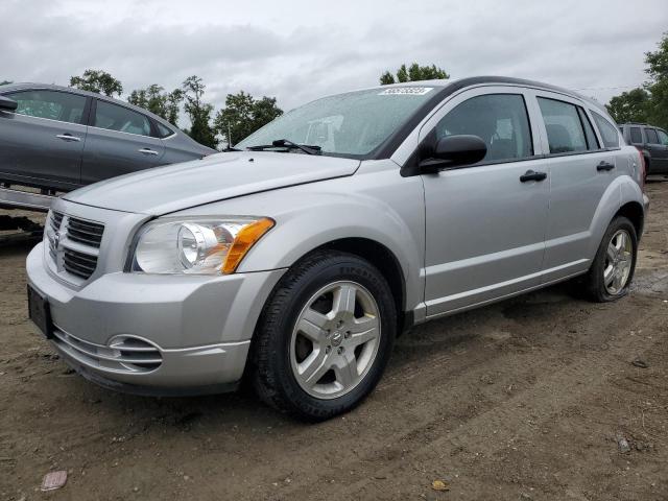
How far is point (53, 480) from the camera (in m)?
2.203
